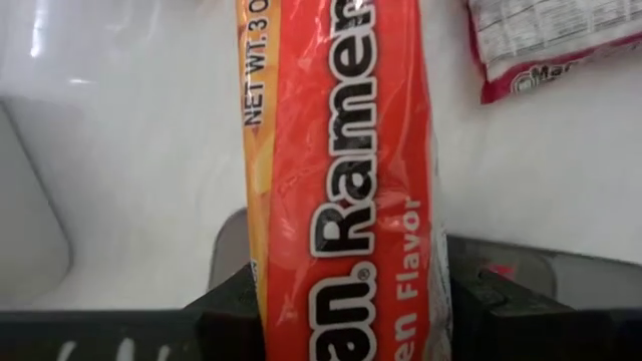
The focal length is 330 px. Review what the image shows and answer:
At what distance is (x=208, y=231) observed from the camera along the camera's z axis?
0.779ft

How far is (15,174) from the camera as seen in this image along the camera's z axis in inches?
9.67

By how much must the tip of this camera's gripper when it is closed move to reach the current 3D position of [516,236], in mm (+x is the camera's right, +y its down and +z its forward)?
(113, 15, 97)

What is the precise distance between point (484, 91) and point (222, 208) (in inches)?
7.53

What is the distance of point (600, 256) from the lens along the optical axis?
0.199 metres

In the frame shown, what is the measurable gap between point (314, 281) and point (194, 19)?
258 millimetres

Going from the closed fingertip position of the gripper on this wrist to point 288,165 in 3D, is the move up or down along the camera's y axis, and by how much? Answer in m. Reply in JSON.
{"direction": "up", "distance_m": 0.022}

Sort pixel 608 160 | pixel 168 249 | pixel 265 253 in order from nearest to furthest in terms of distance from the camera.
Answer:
pixel 265 253 < pixel 608 160 < pixel 168 249

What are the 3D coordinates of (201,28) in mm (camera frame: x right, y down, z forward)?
(-93, -117, 244)

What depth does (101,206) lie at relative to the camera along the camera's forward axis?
0.823 feet

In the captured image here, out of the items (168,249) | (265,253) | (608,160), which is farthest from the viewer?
(168,249)

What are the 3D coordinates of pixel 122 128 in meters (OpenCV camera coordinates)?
(-0.156, -0.042, 0.251)

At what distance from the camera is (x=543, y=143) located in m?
0.206

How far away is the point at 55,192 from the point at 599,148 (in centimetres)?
39.2

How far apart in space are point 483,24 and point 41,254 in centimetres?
33.4

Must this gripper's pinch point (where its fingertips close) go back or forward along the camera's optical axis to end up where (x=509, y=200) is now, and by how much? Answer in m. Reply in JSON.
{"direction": "forward", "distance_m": 0.098}

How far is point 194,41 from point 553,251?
11.39 inches

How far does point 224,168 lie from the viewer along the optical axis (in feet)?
0.779

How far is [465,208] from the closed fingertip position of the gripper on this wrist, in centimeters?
13.1

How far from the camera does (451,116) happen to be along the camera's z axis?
21.5 cm

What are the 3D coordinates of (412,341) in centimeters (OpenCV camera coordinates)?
(1.5, 2.6, 5.3)

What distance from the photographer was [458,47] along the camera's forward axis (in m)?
0.216

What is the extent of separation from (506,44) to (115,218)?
0.293 metres

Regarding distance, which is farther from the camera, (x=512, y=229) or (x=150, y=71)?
(x=150, y=71)

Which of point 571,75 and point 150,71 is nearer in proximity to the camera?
point 571,75

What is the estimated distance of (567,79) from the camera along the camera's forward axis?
0.673 ft

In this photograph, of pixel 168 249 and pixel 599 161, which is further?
pixel 168 249
